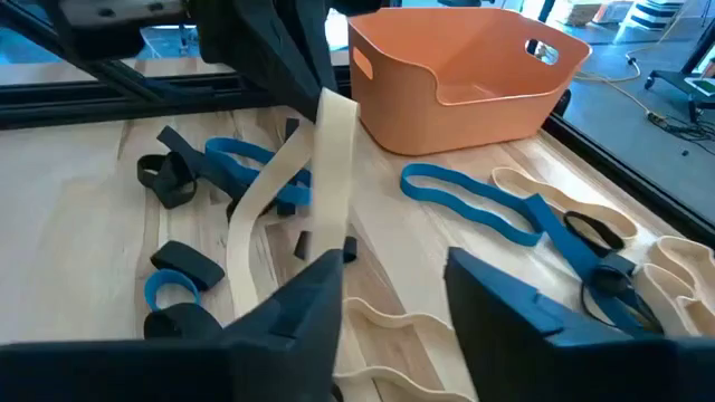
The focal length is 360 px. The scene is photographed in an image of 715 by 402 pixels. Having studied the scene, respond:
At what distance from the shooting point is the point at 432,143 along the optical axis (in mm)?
423

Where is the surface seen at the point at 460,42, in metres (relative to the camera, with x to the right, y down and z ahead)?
(0.147, -0.238, 0.543)

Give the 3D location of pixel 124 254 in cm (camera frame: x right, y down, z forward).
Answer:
(-19.5, 4.3, 29.3)

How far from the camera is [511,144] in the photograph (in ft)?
1.569

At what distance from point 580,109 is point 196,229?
2.974m

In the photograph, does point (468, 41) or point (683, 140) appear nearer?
point (468, 41)

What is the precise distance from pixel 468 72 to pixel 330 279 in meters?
0.560

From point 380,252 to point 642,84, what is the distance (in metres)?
3.732

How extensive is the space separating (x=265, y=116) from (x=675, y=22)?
4955 mm

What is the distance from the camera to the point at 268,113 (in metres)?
0.482

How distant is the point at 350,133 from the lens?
0.552 feet

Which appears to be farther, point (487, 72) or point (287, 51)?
point (487, 72)

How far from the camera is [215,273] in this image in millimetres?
277

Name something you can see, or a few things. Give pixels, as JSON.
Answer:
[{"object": "tan band", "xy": [318, 178]}]

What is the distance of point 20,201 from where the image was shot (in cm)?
32.5

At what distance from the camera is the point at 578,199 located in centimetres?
40.1

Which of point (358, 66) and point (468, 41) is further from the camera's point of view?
point (468, 41)

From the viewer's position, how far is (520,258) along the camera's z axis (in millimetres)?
330
